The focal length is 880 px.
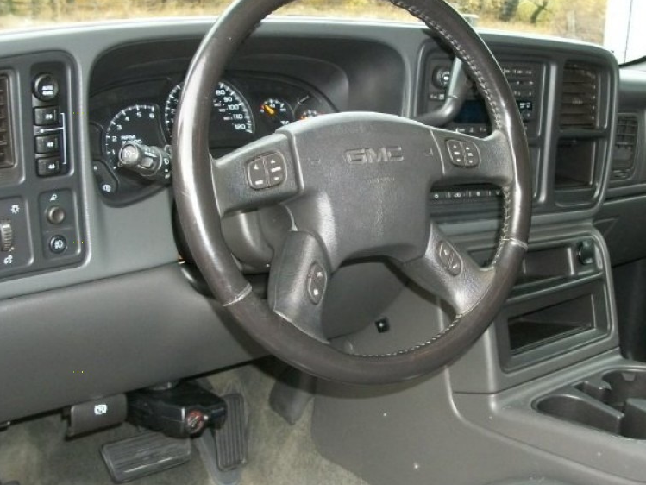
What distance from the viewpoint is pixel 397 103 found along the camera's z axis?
6.19ft

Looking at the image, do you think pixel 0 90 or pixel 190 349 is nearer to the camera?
pixel 0 90

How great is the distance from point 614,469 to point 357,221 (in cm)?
73

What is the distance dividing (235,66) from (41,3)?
398 mm

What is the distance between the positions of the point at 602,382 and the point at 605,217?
0.65 meters

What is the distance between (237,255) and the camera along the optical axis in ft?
4.81

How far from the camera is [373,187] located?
4.47ft

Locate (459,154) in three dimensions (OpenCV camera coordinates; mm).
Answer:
(229, -147, 1475)

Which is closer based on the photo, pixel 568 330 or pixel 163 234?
pixel 163 234

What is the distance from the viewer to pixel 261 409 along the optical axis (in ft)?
8.41

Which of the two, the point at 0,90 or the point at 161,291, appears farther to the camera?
the point at 161,291

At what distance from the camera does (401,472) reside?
2101 mm

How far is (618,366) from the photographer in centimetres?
213

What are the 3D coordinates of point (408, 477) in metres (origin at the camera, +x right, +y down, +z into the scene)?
(0.20, 0.56, 2.08)

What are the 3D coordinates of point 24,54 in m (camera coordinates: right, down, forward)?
(-0.47, -0.30, 1.42)

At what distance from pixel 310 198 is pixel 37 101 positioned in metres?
0.50

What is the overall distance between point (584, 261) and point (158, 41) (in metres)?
1.25

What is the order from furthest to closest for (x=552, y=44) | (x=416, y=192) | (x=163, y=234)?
(x=552, y=44)
(x=163, y=234)
(x=416, y=192)

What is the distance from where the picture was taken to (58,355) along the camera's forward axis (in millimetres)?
1643

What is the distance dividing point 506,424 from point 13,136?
1.13 meters

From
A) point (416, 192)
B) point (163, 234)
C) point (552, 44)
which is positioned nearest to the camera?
point (416, 192)

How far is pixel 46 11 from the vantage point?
1.56 metres

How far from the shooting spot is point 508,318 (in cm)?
204
